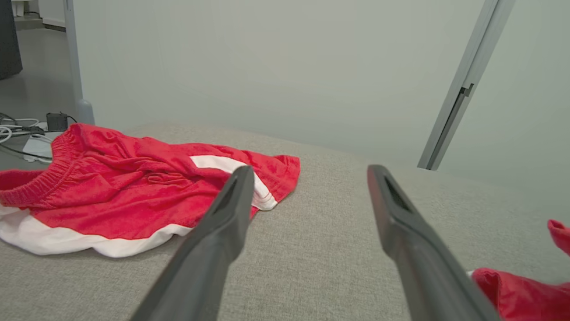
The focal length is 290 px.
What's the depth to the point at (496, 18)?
0.606 m

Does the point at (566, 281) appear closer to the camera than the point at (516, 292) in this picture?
no

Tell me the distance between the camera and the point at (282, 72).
0.728 m

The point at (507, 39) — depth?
0.620 m

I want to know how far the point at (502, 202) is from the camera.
0.414 m

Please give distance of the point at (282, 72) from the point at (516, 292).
0.644 m

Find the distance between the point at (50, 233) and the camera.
0.250 m

